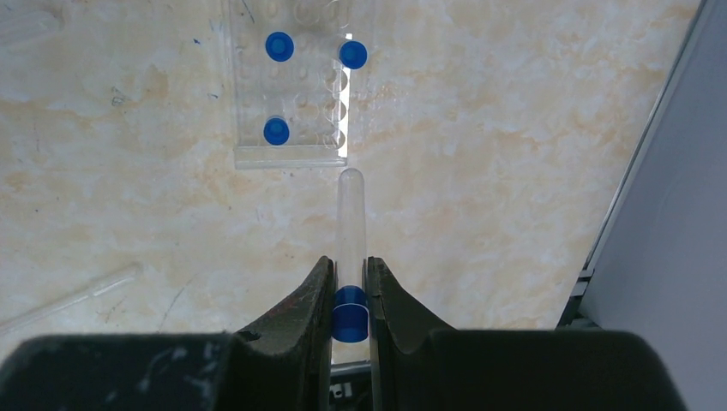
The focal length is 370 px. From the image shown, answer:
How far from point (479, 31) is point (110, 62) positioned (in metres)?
0.251

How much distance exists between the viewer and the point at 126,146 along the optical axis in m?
0.248

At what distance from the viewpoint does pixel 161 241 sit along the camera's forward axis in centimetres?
28.5

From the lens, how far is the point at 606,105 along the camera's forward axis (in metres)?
0.337

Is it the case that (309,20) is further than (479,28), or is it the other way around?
(479,28)

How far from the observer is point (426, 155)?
31.1cm

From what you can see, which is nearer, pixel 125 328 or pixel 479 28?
pixel 479 28

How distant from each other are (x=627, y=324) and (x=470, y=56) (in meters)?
0.402

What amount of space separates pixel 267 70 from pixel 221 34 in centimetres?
3.5

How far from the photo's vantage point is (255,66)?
0.247 meters

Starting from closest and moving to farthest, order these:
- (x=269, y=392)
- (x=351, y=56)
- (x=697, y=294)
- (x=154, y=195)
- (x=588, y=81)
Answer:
(x=269, y=392) < (x=351, y=56) < (x=154, y=195) < (x=588, y=81) < (x=697, y=294)

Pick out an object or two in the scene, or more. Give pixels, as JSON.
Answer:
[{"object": "clear holed rack", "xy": [291, 94]}, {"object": "thin clear tube", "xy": [351, 214]}]

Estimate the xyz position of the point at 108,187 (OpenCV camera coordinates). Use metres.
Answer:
(-0.179, -0.014, 0.257)

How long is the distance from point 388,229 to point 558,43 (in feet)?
0.681

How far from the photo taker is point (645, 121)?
35.8cm

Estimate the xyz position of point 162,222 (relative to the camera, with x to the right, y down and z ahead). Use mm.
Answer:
(-152, 11, 278)

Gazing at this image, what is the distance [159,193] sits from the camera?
26.8 centimetres

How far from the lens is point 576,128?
0.340 meters
